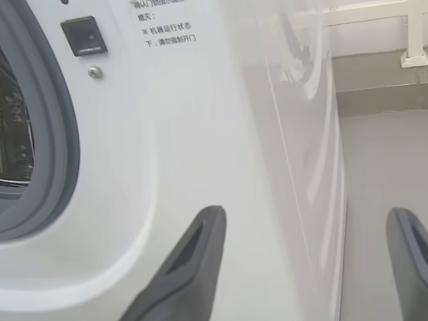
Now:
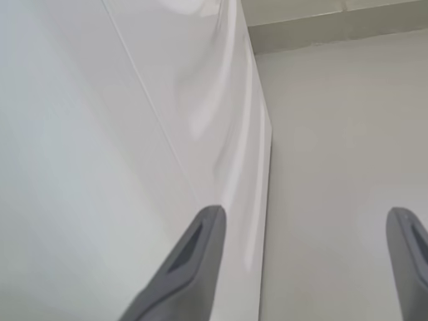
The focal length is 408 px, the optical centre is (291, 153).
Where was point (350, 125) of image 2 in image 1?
[422, 192]
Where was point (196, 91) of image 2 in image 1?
[312, 164]
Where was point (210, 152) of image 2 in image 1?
[317, 216]
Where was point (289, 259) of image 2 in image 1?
[365, 317]
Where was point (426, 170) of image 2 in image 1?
out of view
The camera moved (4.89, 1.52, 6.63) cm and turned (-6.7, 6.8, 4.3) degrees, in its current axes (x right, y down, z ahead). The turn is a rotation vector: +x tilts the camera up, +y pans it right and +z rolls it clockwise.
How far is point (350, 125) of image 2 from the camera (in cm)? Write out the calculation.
In image 1: (422, 192)
Lens distortion: small
Without the rotation = (422, 192) rotated by (6.7, -6.8, -4.3) degrees = (371, 136)
Disparity in x = 371 - 350 = 21 px
Pixels from centre = 371 - 291 = 80 px
Depth = (focal length · move right - pixels from centre · move ahead) / disparity = (408 · 4.89 - 80 · 6.63) / 21 = (1995.12 - 530.4) / 21 = 1464.72 / 21 = 69.7 cm
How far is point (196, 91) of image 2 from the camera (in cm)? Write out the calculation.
In image 1: (312, 164)
Lens distortion: small
Without the rotation = (312, 164) rotated by (6.7, -6.8, -4.3) degrees = (262, 116)
Disparity in x = 262 - 196 = 66 px
Pixels from centre = 262 - 291 = -29 px
Depth = (focal length · move right - pixels from centre · move ahead) / disparity = (408 · 4.89 - (-29) · 6.63) / 66 = (1995.12 - (-192.27)) / 66 = 2187.39 / 66 = 33.1 cm
